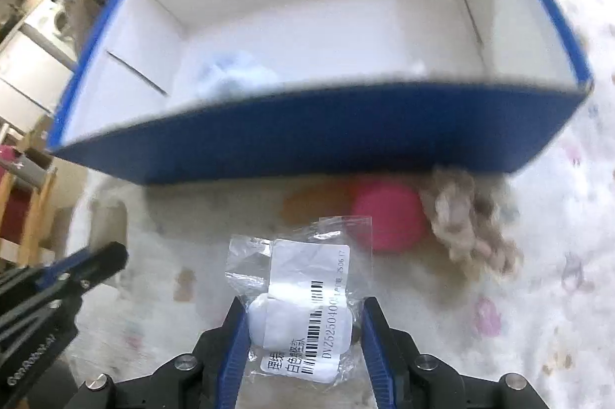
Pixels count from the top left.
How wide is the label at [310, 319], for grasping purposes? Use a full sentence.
To fit around the label at [310, 319], the fingers should spread 0.030 metres.
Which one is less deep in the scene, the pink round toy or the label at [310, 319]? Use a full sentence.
Of the pink round toy and the label at [310, 319], the shallower in depth is the label.
